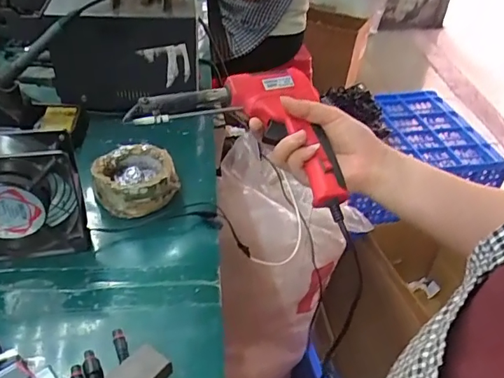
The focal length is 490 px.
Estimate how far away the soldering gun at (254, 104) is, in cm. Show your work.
Edges: (137, 101), (348, 194)
True size: about 22.3 cm
Size in the image = sqrt((348 - 137)^2 + (194 - 101)^2) = 231 px
Distance from the camera = focal length * true size / size in the image = 490 * 22.3 / 231 = 47.3 cm
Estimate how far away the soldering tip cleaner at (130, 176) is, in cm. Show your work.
Edges: (92, 181), (180, 181)
True size: about 9.8 cm
Size in the image = 180 - 92 = 88 px
Distance from the camera = focal length * true size / size in the image = 490 * 9.8 / 88 = 54.6 cm
